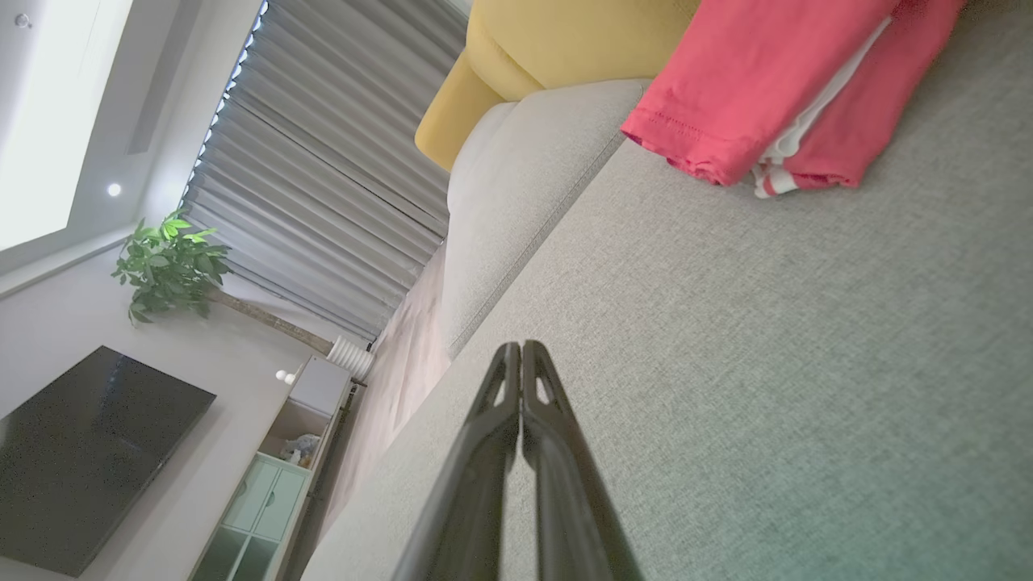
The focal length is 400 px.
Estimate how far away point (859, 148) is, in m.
0.152
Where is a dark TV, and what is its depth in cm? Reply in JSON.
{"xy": [81, 460], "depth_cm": 184.2}
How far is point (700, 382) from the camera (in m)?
0.169
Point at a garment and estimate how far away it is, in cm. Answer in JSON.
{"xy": [750, 73], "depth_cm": 19.8}
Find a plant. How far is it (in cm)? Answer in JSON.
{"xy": [165, 262], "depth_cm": 270.7}
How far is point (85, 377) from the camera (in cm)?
213.8
